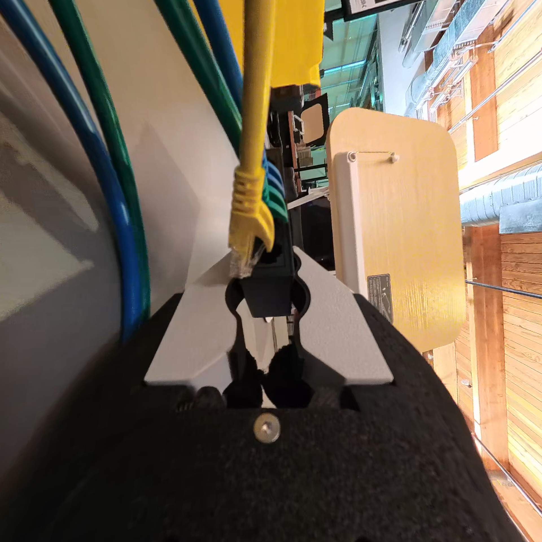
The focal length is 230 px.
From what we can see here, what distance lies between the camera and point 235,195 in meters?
0.068

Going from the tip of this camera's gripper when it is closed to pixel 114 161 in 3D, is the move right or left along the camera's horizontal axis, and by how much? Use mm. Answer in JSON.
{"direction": "left", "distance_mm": 54}

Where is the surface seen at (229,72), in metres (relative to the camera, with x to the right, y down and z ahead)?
(-0.011, -0.055, 0.063)

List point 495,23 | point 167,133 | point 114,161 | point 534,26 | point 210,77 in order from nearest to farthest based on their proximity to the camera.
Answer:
point 210,77 < point 114,161 < point 167,133 < point 534,26 < point 495,23

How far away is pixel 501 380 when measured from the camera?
3529 millimetres

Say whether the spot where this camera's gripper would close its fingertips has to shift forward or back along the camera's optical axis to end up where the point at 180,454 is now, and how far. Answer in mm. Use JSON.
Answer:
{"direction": "back", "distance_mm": 107}

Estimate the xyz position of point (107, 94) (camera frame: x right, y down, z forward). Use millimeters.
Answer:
(-48, -52, 67)

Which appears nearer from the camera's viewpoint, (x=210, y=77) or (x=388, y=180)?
(x=210, y=77)

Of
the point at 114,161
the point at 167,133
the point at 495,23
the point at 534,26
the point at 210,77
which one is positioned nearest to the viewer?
the point at 210,77

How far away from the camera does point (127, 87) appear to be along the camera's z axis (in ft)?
0.354

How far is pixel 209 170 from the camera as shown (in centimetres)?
19.0

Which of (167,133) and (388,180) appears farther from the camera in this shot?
(388,180)

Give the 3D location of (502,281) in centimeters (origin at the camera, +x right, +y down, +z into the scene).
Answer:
(345.3, 15.4, 339.0)

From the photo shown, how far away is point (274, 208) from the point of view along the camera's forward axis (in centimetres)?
8.9

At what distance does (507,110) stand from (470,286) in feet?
7.978

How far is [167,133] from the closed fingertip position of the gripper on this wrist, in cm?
9.3

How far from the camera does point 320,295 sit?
9.3 cm

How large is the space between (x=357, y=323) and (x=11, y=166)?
0.373ft

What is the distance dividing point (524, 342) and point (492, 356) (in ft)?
1.773

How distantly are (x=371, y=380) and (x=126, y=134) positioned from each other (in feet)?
0.456

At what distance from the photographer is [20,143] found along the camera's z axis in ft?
0.213

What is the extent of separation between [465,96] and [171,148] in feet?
16.416

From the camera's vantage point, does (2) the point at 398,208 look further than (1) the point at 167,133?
Yes

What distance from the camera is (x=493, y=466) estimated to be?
11.872 feet

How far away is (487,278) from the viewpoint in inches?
135.16

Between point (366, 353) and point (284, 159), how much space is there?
95.65 inches

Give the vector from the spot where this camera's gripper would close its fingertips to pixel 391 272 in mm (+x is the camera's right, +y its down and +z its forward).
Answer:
(169, 17, 164)
